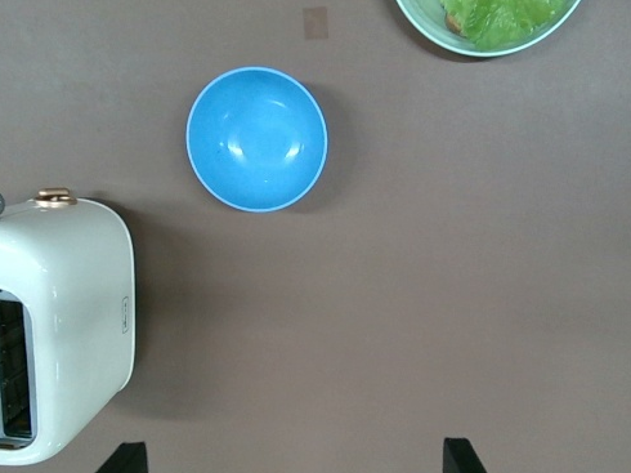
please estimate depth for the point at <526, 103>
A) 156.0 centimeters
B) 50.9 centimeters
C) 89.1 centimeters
B
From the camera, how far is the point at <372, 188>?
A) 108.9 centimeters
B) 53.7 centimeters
B
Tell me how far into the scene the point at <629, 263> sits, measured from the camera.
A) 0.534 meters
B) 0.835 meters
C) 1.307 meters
A
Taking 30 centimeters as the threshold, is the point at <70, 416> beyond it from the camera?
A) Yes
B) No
A
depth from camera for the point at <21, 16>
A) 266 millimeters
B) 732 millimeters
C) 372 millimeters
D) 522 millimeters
D
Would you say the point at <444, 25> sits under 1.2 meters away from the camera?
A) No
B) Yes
B
